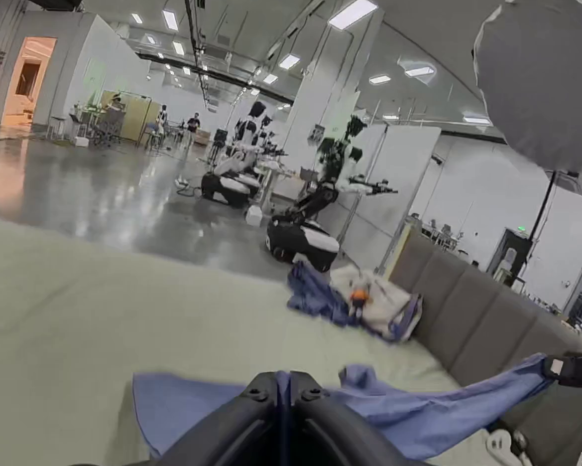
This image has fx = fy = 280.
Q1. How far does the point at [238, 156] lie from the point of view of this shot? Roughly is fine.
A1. 399 cm

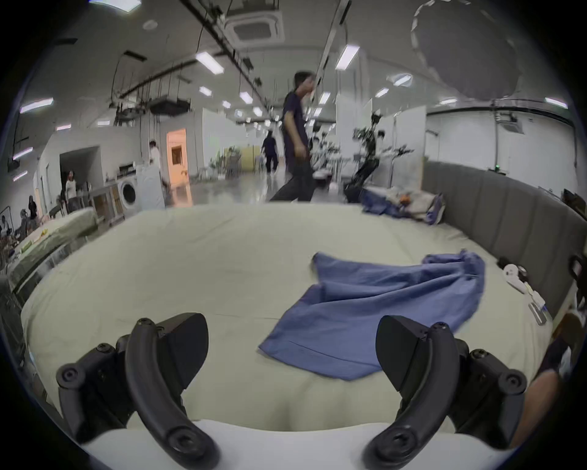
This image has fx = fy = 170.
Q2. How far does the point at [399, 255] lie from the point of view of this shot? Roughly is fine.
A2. 46 cm

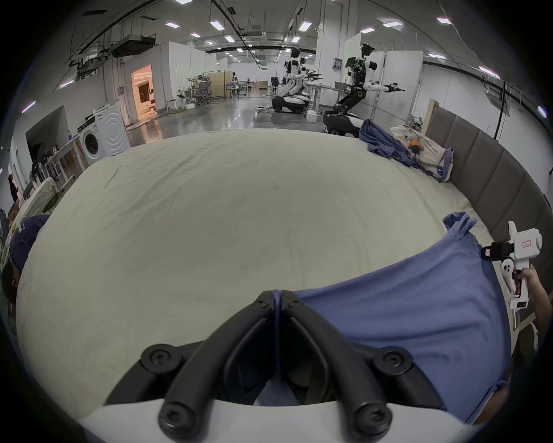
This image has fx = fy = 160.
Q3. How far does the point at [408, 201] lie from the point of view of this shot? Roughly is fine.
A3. 33 cm

